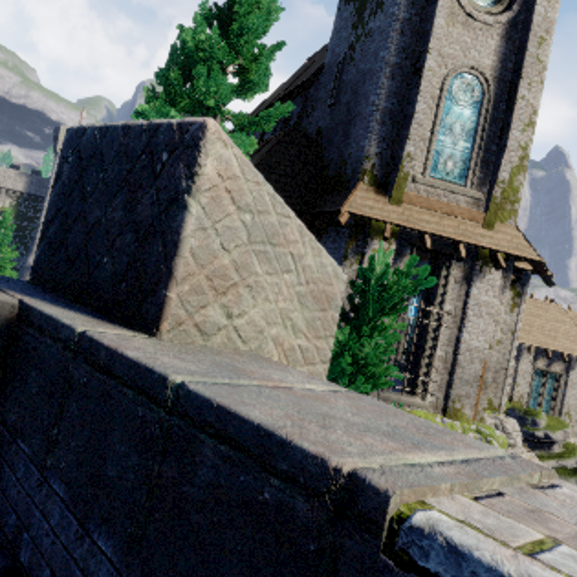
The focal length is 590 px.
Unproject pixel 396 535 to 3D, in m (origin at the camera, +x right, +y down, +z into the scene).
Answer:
(0.20, 0.49, 1.33)

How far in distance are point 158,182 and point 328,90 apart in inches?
885

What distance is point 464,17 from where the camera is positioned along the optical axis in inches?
789

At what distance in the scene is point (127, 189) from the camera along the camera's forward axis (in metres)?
2.76

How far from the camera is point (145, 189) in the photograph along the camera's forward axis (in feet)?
8.72

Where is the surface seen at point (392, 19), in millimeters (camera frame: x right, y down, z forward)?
(3389, -9015, 19516)

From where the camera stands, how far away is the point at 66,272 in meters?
3.02

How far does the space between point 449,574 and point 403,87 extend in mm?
20158

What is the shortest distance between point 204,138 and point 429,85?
60.6 feet

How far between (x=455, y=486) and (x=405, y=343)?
1220 inches

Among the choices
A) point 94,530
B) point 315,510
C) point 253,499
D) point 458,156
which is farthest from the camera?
point 458,156

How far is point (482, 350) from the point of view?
21046 mm

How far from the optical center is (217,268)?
263 cm

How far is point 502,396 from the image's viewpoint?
25295 millimetres

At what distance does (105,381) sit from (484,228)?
66.1ft

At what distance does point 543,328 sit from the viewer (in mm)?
44651

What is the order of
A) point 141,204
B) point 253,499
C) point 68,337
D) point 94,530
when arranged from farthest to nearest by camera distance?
point 141,204 > point 68,337 > point 94,530 > point 253,499

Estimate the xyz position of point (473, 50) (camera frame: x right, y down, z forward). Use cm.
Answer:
(604, -806, 2026)

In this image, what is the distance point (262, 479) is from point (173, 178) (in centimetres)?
145

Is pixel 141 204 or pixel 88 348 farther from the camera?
pixel 141 204

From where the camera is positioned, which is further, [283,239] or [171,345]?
[283,239]

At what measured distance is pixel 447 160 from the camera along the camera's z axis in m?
20.4

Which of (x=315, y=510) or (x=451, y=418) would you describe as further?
(x=451, y=418)
